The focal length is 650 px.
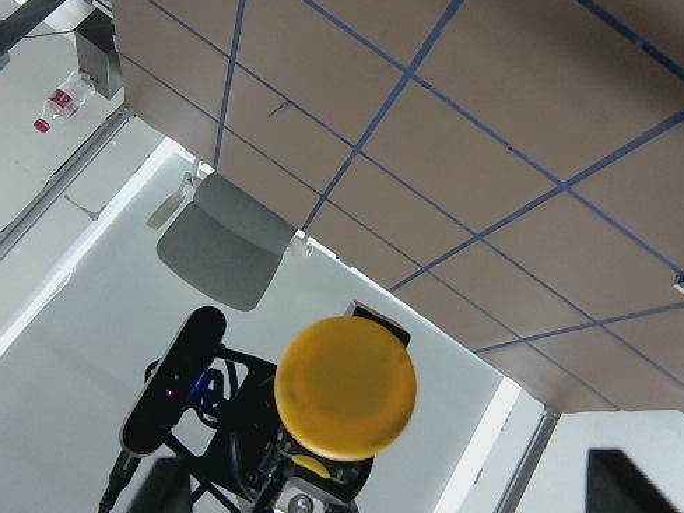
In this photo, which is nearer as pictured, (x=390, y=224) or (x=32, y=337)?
(x=390, y=224)

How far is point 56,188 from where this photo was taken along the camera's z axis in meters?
1.33

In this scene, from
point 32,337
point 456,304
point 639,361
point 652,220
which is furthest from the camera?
point 32,337

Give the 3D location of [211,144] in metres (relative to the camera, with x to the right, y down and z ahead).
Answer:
(-0.272, -0.234, 1.342)

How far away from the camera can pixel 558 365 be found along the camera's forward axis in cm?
129.6

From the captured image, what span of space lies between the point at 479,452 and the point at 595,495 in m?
2.55

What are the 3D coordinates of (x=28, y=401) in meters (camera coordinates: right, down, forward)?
(-1.086, 0.504, 2.263)

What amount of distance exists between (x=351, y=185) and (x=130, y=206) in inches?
59.90

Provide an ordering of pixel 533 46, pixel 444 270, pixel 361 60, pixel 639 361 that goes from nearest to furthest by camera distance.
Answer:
pixel 533 46 < pixel 361 60 < pixel 639 361 < pixel 444 270

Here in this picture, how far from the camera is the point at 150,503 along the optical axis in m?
0.12

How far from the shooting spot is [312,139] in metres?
1.07

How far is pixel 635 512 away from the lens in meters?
0.12

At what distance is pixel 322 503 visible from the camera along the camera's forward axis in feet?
0.85

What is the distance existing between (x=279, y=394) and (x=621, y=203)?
2.282ft

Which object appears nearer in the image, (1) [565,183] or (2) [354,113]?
(1) [565,183]

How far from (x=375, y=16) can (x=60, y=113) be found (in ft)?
3.02

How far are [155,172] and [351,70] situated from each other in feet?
5.81

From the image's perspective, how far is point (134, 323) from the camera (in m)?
2.37

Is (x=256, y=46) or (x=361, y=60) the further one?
(x=256, y=46)

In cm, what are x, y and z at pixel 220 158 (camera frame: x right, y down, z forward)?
(-26.0, -21.0, 137.7)

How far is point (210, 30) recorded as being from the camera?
3.160 feet

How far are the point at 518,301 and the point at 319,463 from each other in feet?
3.14

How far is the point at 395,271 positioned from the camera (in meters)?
1.37
